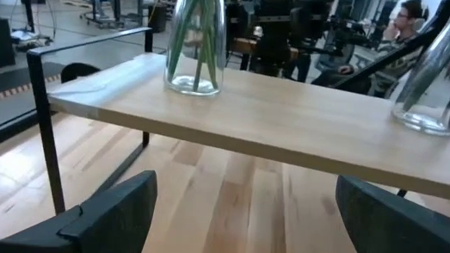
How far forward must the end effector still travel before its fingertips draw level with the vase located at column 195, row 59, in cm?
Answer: 17.3 centimetres
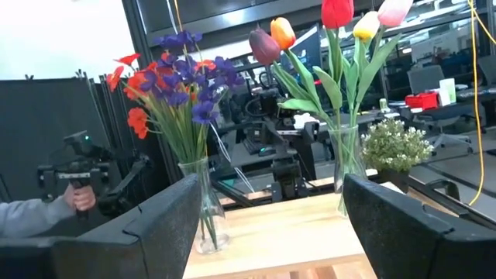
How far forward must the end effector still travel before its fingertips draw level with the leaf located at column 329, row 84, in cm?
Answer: 24.5 centimetres
